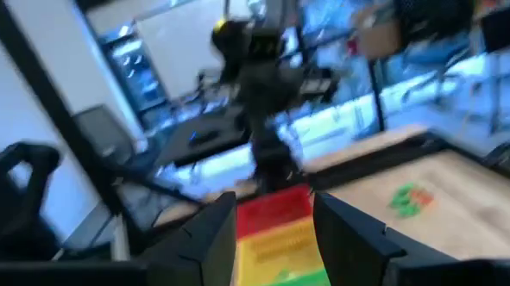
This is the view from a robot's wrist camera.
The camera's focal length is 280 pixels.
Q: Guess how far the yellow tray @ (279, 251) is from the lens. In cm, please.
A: 48.1
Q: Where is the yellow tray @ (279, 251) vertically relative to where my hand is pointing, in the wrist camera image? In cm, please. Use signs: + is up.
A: -26.9
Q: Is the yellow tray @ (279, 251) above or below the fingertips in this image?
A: below
